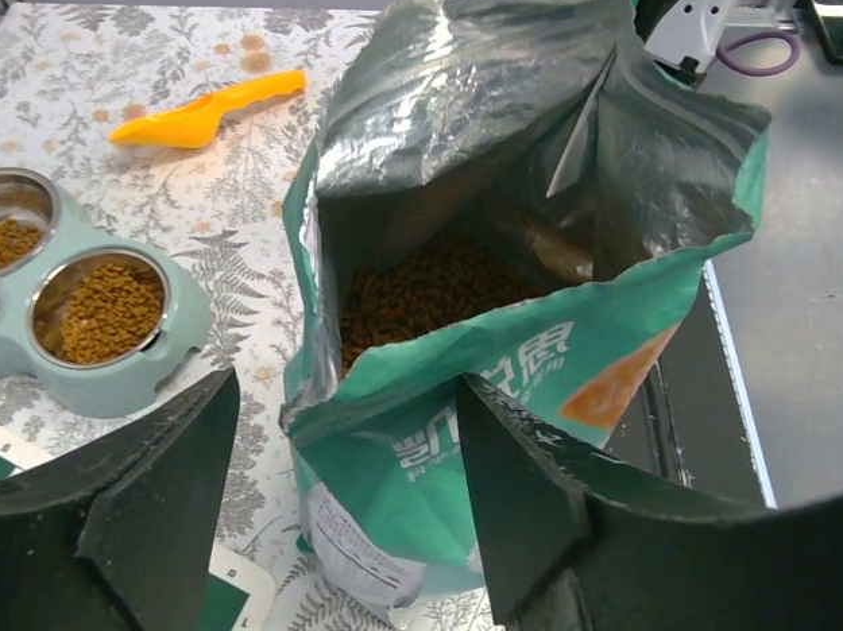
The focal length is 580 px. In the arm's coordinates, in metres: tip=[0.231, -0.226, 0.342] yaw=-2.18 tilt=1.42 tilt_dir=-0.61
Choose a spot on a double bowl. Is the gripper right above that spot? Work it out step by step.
Double bowl: at (123, 388)
Going straight down, the gripper lands at: (372, 568)
Offset right in the picture ≈ -0.201 m
Offset up in the picture ≈ 0.133 m
Picture right, in the arm's axes = (cos(yaw), sin(yaw)) = (cos(-2.18), sin(-2.18)) = (-0.572, -0.820)
Picture up, in the arm's axes = (-sin(yaw), cos(yaw)) = (0.820, -0.572)
Move = offset right × picture right + offset up × picture up = -0.201 × (-0.572, -0.820) + 0.133 × (0.820, -0.572) = (0.224, 0.089) m
New position = tip + move = (0.231, -0.226) + (0.224, 0.089) = (0.455, -0.137) m
Distance to move = √(0.224² + 0.089²) = 0.241 m
Lined up (within 0.02 m)? 0.241 ≥ 0.02, so no
